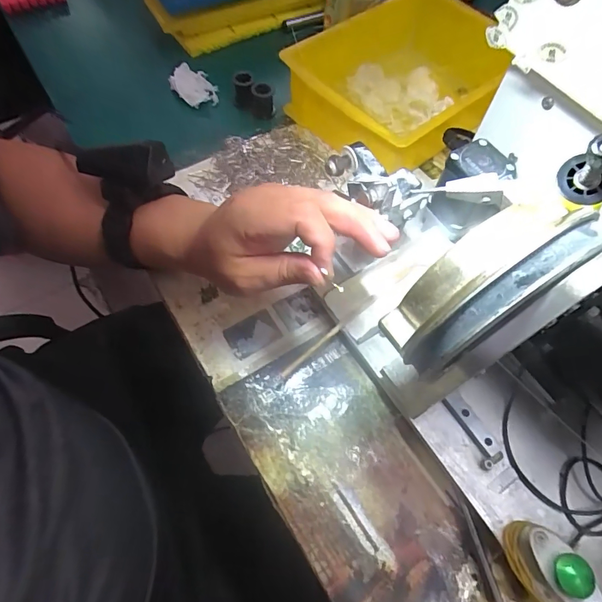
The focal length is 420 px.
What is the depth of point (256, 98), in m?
0.485
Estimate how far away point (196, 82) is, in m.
0.499
